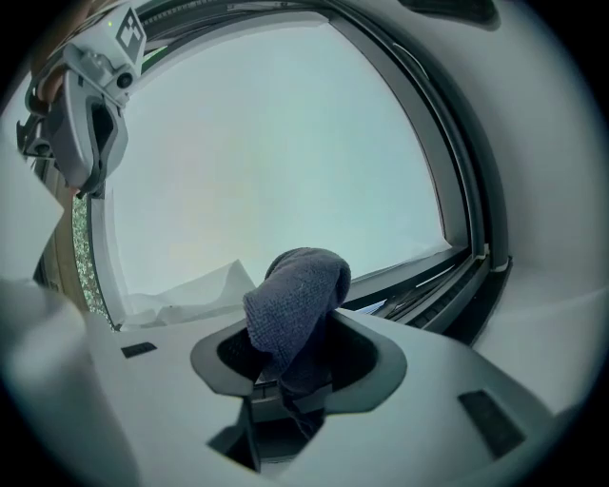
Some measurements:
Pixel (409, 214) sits 22.2 cm from the camera.
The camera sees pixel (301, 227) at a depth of 21.7 cm.
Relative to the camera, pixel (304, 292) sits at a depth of 7.1 cm.
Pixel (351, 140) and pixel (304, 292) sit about 25.7 cm from each other.
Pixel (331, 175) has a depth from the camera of 21.5 cm.
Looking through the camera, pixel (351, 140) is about 21.1 cm away.
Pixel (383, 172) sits 21.7 cm from the camera.
